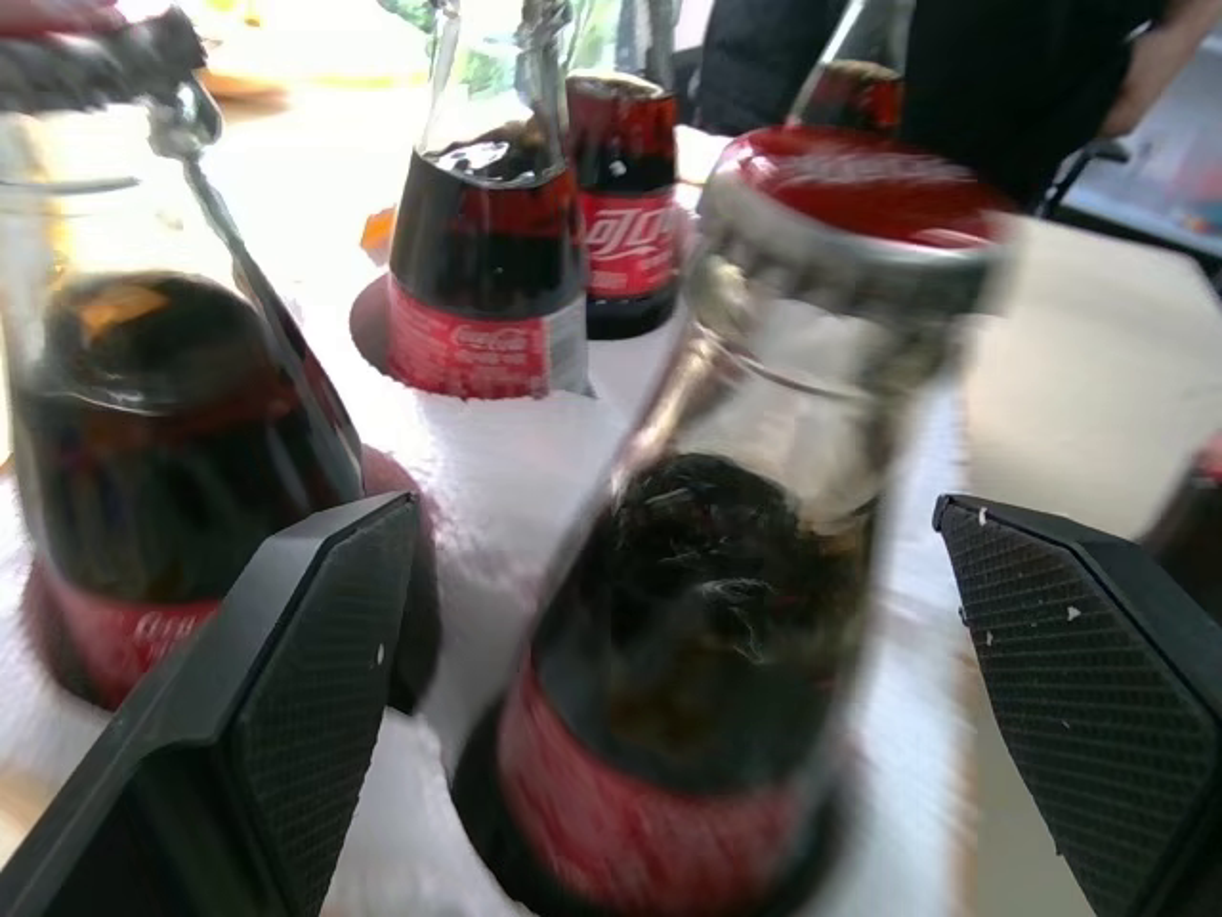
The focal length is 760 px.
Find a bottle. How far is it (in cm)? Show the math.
Pixel: (485, 249)
Endpoints: (401, 199), (575, 199)
Apparent size = 575 - 401 = 174 px
Actual size ≈ 4.2 cm
Depth = focal length * actual size / apparent size = 760 * 4.2 / 174 = 18.3 cm
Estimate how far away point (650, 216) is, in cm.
25.0
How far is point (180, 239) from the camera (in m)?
0.106
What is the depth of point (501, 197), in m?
0.175
